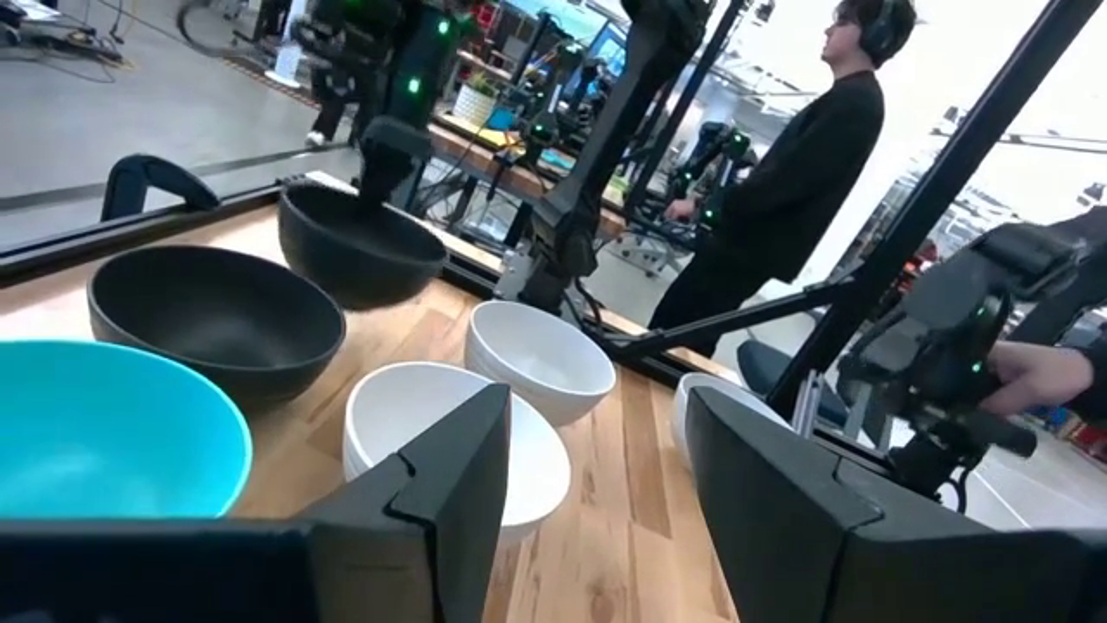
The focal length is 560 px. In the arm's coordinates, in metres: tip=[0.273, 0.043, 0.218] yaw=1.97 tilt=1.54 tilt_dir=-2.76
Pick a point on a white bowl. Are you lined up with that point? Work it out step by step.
White bowl: at (405, 397)
Where the gripper would land if lowered straight down: below the image
Error right in the image: about -0.049 m
Error up in the image: about 0.263 m
Image right, in the arm's axes = (cos(yaw), sin(yaw)) = (cos(1.97), sin(1.97)) = (-0.389, 0.921)
Image up, in the arm's axes = (-sin(yaw), cos(yaw)) = (-0.921, -0.389)
Move = error right * image right + error up * image up = -0.049 * (-0.389, 0.921) + 0.263 * (-0.921, -0.389) = (-0.223, -0.147) m
Target = tip + move = (0.273, 0.043) + (-0.223, -0.147) = (0.050, -0.104) m
Length of the move = sqrt((-0.223)^2 + (-0.147)^2) = 0.267 m
Lined up (within 0.02 m)? 0.267 >= 0.02, so no
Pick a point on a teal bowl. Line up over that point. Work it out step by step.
Teal bowl: at (125, 438)
Where the gripper would land if lowered straight down: below the image
Error right in the image: about -0.174 m
Error up in the image: about 0.157 m
Image right, in the arm's axes = (cos(yaw), sin(yaw)) = (cos(1.97), sin(1.97)) = (-0.389, 0.921)
Image up, in the arm's axes = (-sin(yaw), cos(yaw)) = (-0.921, -0.389)
Move = error right * image right + error up * image up = -0.174 * (-0.389, 0.921) + 0.157 * (-0.921, -0.389) = (-0.077, -0.221) m
Target = tip + move = (0.273, 0.043) + (-0.077, -0.221) = (0.196, -0.178) m
Length of the move = sqrt((-0.077)^2 + (-0.221)^2) = 0.234 m
Lined up before the move (within 0.02 m)? 0.234 >= 0.02, so no
